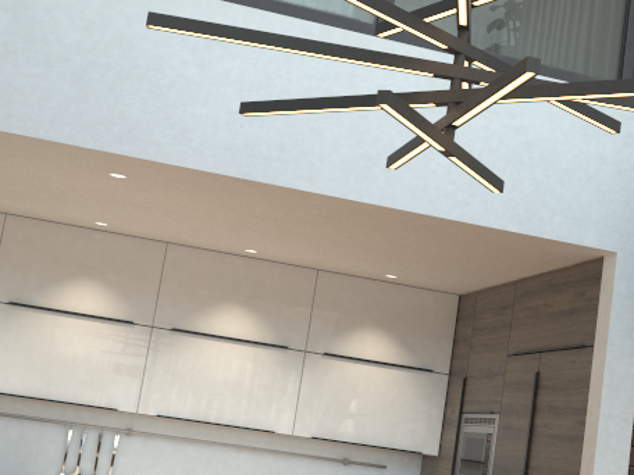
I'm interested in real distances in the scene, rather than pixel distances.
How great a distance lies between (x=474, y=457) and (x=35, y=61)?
368 centimetres

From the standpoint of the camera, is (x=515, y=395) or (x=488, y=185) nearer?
(x=488, y=185)

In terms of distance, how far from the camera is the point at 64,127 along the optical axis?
479 cm

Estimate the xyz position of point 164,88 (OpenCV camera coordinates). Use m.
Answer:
(-0.59, -0.59, 4.89)

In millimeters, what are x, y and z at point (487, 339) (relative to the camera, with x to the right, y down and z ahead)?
(923, 554, 6632)

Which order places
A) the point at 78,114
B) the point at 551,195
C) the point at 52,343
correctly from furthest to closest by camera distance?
the point at 52,343
the point at 551,195
the point at 78,114

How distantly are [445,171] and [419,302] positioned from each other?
2.18 metres

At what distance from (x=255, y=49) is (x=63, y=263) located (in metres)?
2.28

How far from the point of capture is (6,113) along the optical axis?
187 inches

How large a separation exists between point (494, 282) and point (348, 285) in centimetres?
93

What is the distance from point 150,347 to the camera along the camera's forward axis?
22.4 feet

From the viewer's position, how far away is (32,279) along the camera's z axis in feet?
22.1

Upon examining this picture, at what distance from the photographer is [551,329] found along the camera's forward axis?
5.78 metres

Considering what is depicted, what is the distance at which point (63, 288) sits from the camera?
6.76 metres

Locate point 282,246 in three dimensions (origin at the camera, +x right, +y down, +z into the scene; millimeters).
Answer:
(-173, 47, 6446)

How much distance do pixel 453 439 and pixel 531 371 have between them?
1098mm

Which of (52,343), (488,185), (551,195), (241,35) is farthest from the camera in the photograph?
(52,343)

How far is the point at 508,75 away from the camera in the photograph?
204 centimetres

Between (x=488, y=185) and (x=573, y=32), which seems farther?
(x=573, y=32)

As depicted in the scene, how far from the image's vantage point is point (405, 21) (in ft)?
7.45

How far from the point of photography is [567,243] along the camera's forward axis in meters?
5.20

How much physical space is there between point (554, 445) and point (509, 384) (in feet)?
2.35
